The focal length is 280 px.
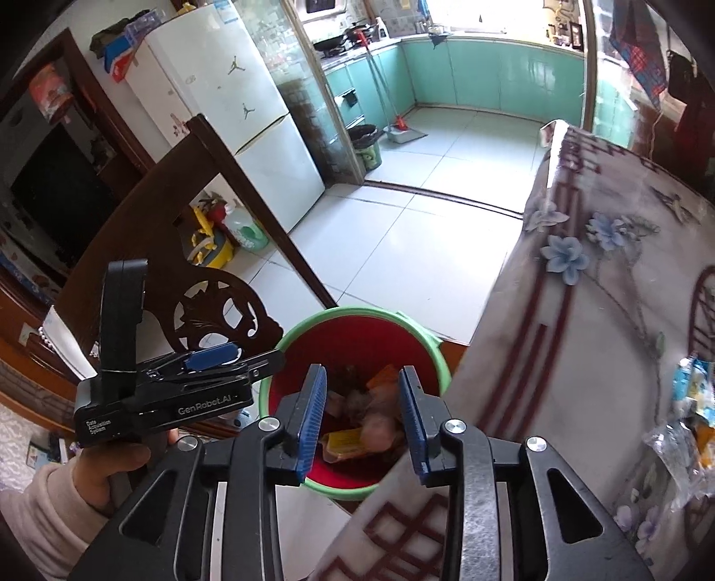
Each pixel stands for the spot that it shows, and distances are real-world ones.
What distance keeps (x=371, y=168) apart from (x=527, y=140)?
1.224 m

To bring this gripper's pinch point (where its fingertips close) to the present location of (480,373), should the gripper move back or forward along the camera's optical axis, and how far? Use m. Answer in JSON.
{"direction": "forward", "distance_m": 0.080}

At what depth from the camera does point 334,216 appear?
1562 mm

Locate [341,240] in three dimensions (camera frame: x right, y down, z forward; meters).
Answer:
(-0.092, -0.324, 1.436)

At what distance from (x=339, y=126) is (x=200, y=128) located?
50.90 inches

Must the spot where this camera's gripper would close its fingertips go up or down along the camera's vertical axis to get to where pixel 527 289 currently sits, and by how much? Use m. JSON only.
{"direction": "up", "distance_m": 0.048}

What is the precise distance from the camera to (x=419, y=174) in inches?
61.49

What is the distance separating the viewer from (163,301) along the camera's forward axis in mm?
325

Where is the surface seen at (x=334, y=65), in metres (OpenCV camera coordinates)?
(-0.156, -1.525, 1.294)

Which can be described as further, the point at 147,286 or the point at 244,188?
the point at 244,188

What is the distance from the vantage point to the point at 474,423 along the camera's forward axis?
0.187 metres

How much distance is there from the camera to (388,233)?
1.361 meters

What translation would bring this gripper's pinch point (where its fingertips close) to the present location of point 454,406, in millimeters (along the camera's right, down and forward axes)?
(77, 49, 75)

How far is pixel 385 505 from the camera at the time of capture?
0.180 m

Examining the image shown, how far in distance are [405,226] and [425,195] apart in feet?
0.882

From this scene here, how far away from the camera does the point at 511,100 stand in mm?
1598

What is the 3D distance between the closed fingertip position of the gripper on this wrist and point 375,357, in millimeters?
325

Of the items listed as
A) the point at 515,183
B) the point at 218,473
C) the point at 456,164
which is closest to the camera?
the point at 218,473

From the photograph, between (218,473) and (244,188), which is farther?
(244,188)

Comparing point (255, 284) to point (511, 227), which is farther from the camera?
point (255, 284)

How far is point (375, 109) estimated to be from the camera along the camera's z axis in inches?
67.67

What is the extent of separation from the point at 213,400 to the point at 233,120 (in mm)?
1369

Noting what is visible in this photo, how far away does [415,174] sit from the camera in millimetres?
1571

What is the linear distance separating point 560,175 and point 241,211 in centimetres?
157.4

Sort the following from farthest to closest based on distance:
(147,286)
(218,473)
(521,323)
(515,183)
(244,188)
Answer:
(515,183) → (244,188) → (147,286) → (521,323) → (218,473)

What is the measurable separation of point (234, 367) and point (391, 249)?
1.191m

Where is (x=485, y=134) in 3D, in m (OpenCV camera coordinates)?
(0.969, -1.275, 1.654)
